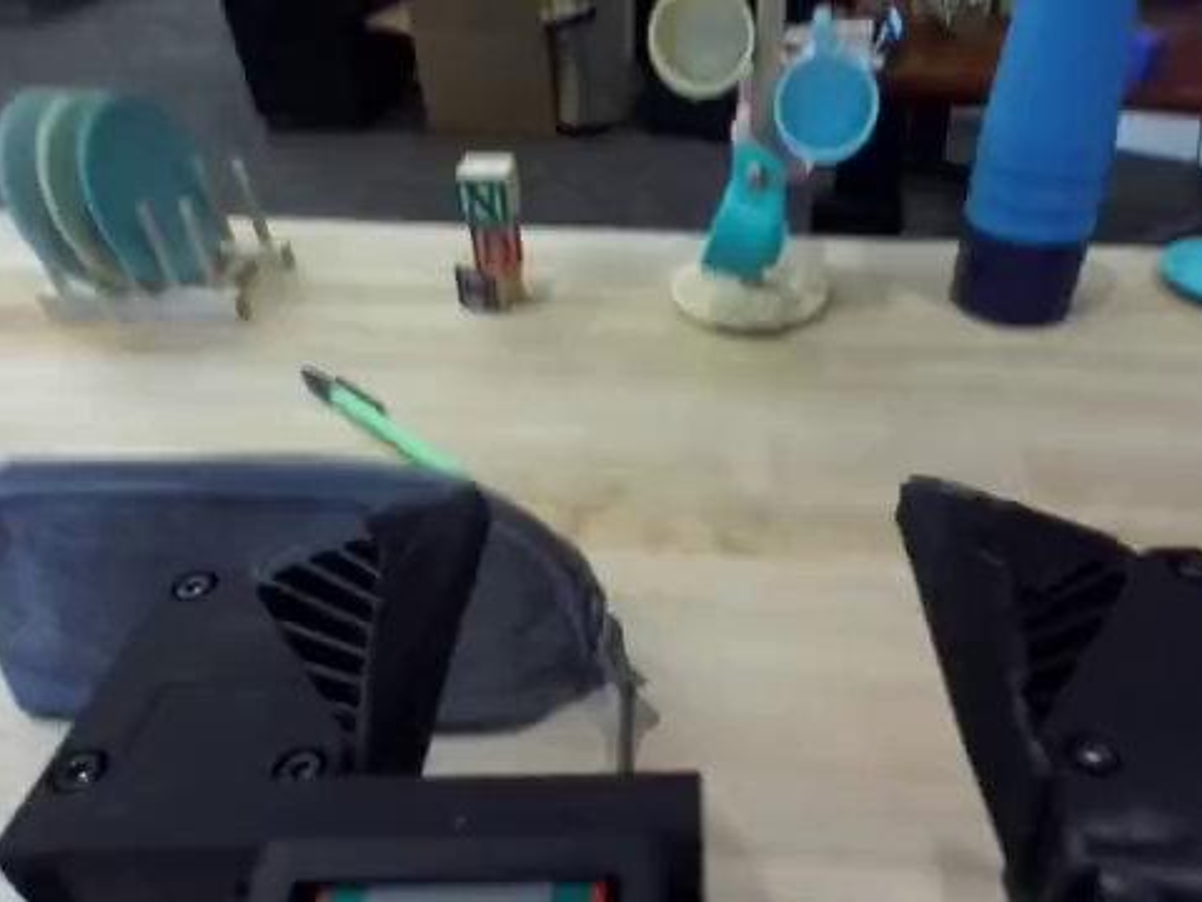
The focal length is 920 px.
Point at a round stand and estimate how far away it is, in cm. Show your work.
Pixel: (767, 309)
Endpoints: (675, 302), (830, 294)
Size in the image = √((830 - 675)² + (302 - 294)²) = 155 px
True size ≈ 9.7 cm
Distance from the camera = focal length · true size / size in the image = 920 · 9.7 / 155 = 57.6 cm
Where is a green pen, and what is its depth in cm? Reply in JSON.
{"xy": [334, 389], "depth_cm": 49.8}
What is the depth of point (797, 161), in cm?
52.2
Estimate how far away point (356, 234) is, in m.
0.661
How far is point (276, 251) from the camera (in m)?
0.616
